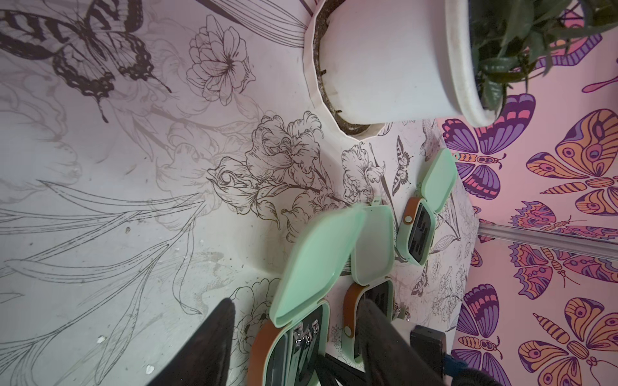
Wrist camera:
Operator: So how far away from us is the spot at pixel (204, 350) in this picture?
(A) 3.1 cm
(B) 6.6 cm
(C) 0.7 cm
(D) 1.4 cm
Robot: B
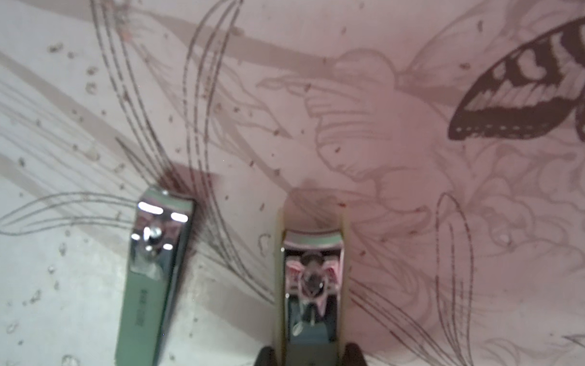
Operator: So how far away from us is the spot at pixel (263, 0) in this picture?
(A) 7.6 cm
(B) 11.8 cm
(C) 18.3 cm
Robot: A
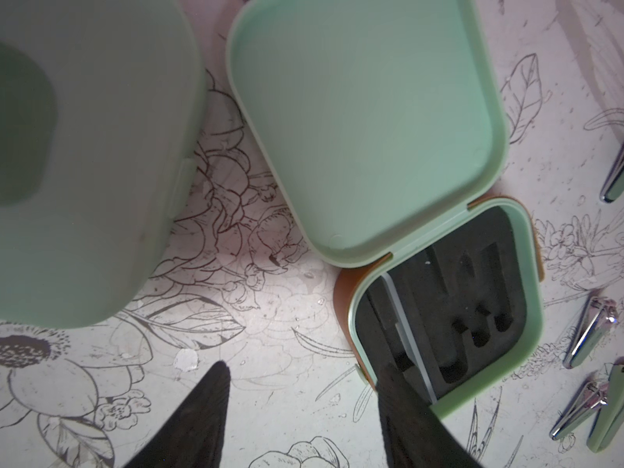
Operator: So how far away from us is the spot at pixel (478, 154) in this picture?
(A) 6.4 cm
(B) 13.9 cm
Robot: B
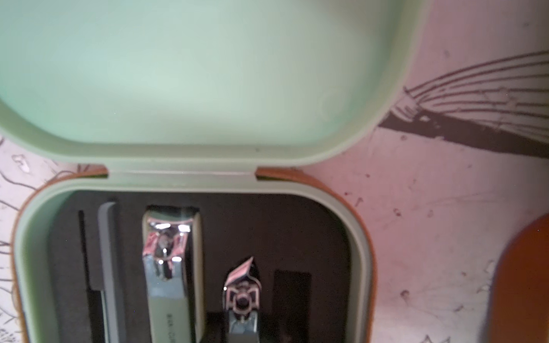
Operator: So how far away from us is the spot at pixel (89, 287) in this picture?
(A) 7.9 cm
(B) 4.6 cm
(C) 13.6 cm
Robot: A
